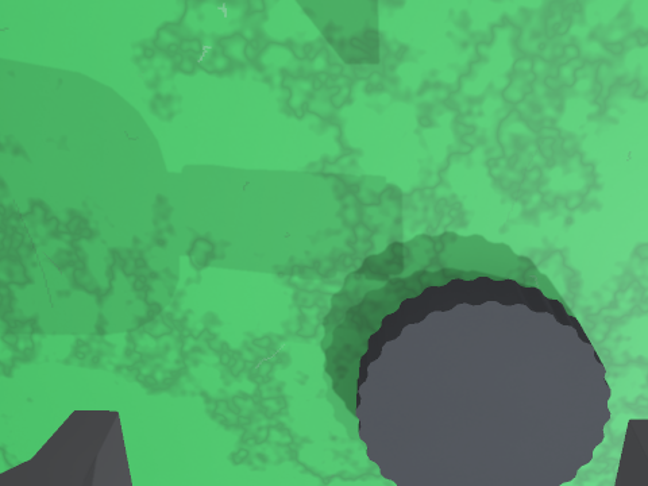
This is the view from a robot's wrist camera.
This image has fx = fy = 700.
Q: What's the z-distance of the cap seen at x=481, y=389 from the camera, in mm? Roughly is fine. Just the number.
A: 160
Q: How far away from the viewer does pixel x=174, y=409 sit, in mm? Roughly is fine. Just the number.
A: 183
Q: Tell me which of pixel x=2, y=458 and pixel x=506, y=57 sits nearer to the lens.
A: pixel x=506, y=57
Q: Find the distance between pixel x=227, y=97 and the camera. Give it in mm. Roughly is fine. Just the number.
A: 152
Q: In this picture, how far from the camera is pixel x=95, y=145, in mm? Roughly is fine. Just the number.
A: 158
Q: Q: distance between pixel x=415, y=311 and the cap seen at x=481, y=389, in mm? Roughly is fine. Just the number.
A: 24
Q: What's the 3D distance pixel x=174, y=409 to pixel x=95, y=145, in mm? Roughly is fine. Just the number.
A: 71
